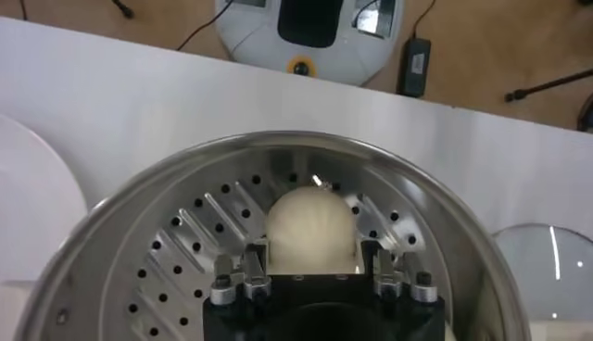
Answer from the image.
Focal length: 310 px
Prompt: Checking: how far is the perforated tray at (186, 241) from my camera right now in centimetres? Roughly is fine. Write numbers in words.
Response: Twenty-three centimetres.

Prompt: Checking: how far is the spot at pixel (411, 136) from my camera right now in centimetres? Roughly is fine. Write numbers in words.
Response: Forty centimetres.

Prompt: Checking: how far is the spot at pixel (445, 80) from my camera right now in centimetres? Roughly is fine. Write numbers in words.
Response: One hundred fourteen centimetres.

Prompt: Checking: how far is the spot at pixel (512, 323) from my camera right now in centimetres? Roughly is fine. Write numbers in words.
Response: Eighteen centimetres.

Prompt: Checking: how far is the spot at pixel (259, 163) from my camera right now in centimetres? Roughly is fine. Write numbers in words.
Response: Twenty-three centimetres.

Prompt: Checking: how far is the spot at pixel (31, 111) from my camera right now in centimetres? Roughly is fine. Write numbers in words.
Response: Thirty-six centimetres.

